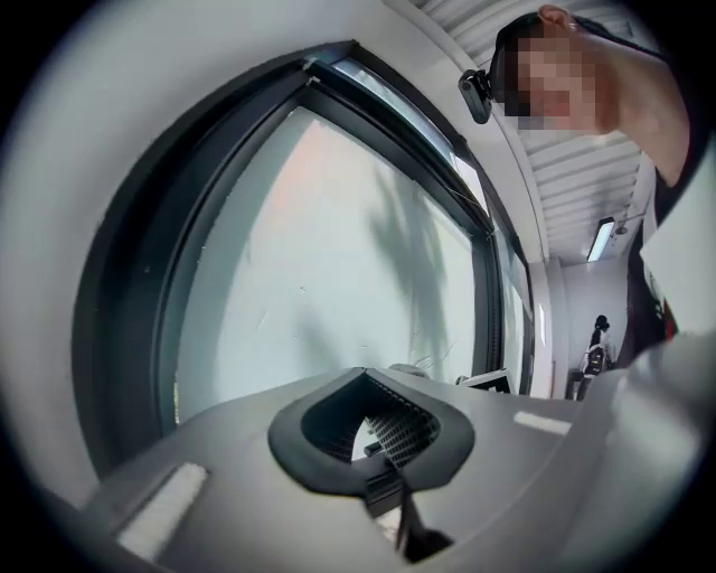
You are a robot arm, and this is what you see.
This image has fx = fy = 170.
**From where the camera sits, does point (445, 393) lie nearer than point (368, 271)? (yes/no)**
Yes.

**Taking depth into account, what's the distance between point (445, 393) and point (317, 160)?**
About 39 centimetres.

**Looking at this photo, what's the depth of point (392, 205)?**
39 centimetres or so.

